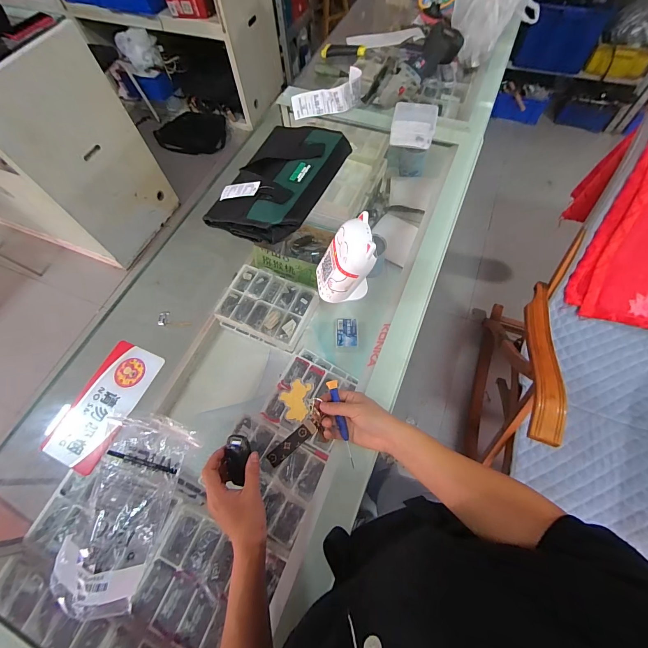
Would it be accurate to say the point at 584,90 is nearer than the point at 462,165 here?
No

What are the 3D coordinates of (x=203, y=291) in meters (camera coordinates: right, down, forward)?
(-0.358, -0.097, 0.923)

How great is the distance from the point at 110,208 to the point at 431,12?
154.9 cm

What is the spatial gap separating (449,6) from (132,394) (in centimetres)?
136.3

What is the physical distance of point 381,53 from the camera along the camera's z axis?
1.113 meters

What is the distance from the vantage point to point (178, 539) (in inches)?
22.08

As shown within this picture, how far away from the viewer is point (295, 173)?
0.653m

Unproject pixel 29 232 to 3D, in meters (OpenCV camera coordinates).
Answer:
(-1.617, -0.500, 1.708)

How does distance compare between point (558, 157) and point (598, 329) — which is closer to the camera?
point (598, 329)

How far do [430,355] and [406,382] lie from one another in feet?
0.559

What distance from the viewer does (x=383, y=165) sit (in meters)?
1.057

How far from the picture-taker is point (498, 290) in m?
1.535

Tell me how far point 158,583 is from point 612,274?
4.451 feet

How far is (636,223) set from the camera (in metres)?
0.848

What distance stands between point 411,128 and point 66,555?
99.3cm

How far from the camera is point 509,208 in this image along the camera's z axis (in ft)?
5.724

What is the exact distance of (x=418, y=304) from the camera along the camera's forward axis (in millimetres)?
564

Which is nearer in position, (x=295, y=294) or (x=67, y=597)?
(x=67, y=597)

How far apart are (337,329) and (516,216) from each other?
1454 mm

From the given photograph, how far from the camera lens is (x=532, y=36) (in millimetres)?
1736

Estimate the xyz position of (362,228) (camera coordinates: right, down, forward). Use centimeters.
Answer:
(5.9, -14.7, 48.1)

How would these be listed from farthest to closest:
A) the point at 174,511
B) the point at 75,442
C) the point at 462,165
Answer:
the point at 462,165, the point at 174,511, the point at 75,442

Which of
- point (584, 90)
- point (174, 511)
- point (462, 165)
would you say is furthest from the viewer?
point (584, 90)
